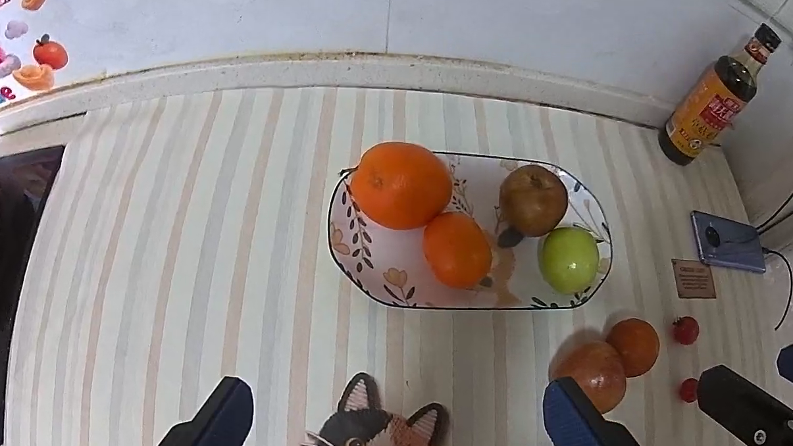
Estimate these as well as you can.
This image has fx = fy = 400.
(1) Suppose the green apple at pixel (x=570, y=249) is rotated so it points at the orange at pixel (x=398, y=183). Does it then point right or left in the camera's view?
Solution: Left
(2) To keep a napkin apart from the green apple, which side of the photo, left or right, should it be placed on?
Solution: Left
